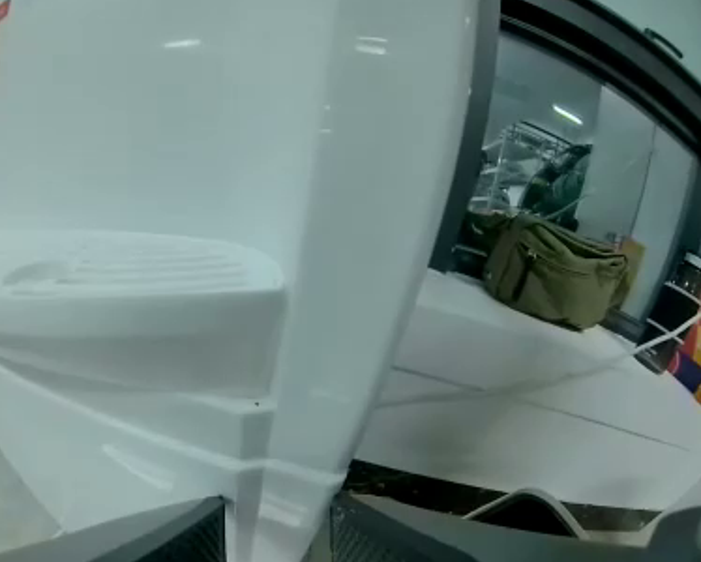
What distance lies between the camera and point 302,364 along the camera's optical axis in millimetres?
75

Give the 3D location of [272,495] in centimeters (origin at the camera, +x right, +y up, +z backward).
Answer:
(-2.6, -8.0, -8.3)

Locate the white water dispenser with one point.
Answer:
(147, 62)

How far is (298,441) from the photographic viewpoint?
81 mm

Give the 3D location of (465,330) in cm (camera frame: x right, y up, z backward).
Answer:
(15.6, -6.1, -38.1)

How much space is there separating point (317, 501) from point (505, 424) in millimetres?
438

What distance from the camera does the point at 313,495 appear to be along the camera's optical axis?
0.274ft

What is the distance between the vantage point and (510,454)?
0.42 meters

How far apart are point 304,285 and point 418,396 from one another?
38.4cm

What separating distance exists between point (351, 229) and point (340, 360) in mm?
34

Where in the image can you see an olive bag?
(555, 272)

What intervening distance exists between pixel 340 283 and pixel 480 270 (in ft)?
1.98

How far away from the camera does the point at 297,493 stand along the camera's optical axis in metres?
0.08

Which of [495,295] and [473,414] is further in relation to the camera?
[495,295]

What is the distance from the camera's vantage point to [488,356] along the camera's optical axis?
387 millimetres

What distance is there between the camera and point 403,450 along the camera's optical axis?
420mm

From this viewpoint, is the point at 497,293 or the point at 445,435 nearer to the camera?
the point at 445,435

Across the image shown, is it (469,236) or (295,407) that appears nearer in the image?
(295,407)

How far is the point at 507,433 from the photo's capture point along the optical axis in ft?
1.34
